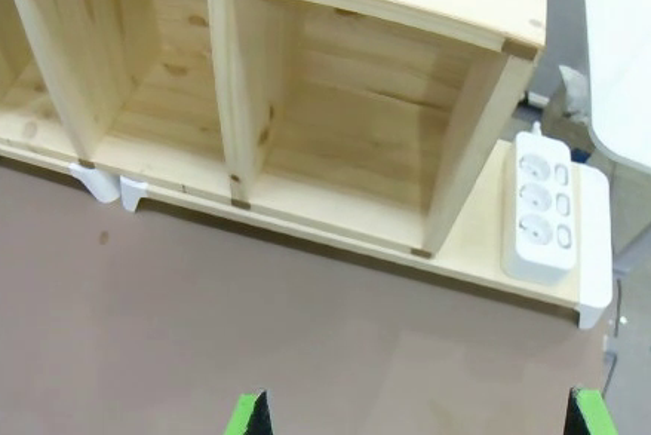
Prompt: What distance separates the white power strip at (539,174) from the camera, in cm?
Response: Close to 58.2 cm.

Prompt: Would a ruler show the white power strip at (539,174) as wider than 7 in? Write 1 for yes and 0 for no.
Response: 0

